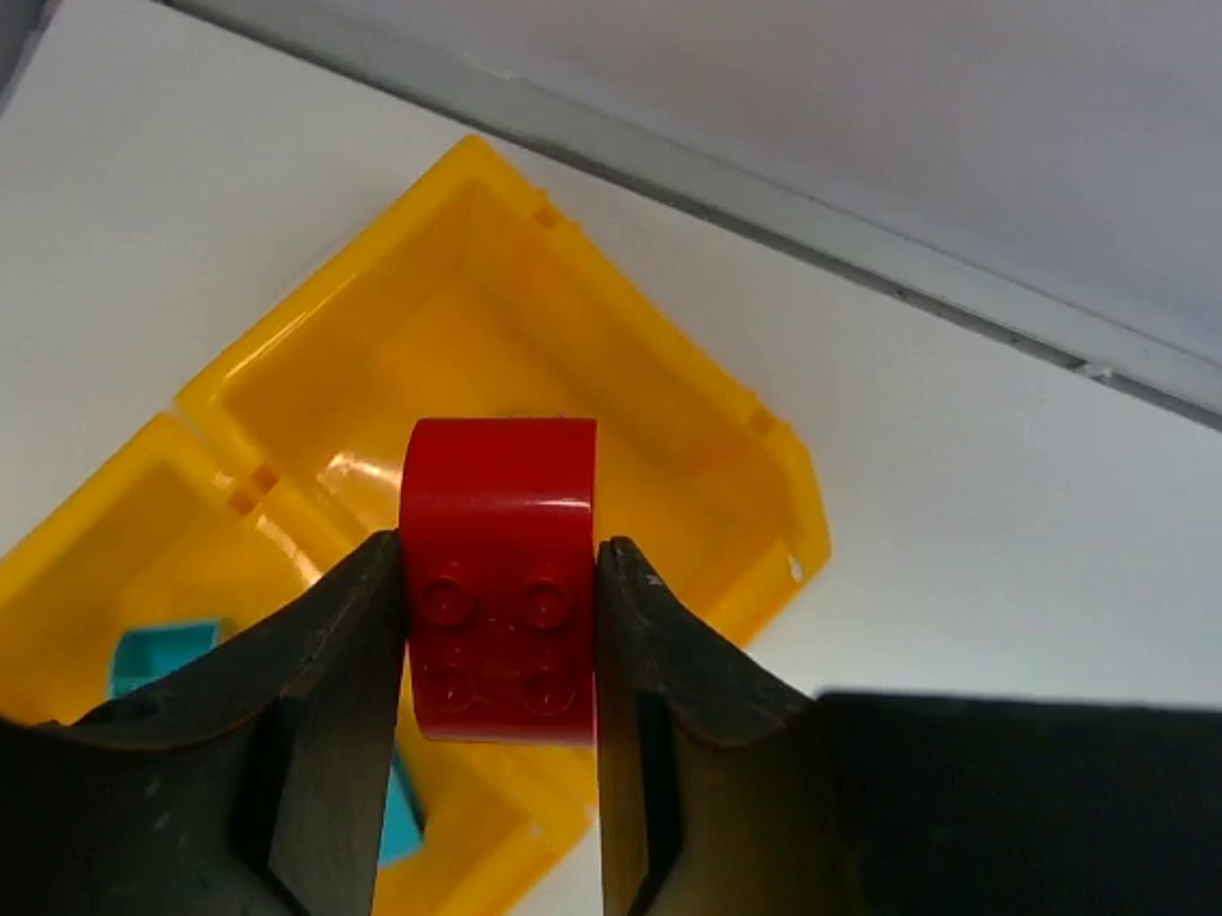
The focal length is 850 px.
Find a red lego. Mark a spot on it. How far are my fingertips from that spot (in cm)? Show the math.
Where the fingertips would meet: pixel (492, 555), depth ~ 14.9 cm
Red lego: pixel (501, 576), depth ~ 13.3 cm
Ahead = object depth - fingertip depth = 13.3 - 14.9 = -1.6 cm
Right of the fingertips ~ 0.2 cm
Down from the fingertips ~ 0.2 cm
Straight-line distance = sqrt(ahead**2 + right**2 + down**2) = sqrt((-1.6)**2 + 0.2**2 + 0.2**2) = 1.6 cm
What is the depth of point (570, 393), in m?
0.32
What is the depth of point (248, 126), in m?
0.33
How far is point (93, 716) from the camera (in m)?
0.07
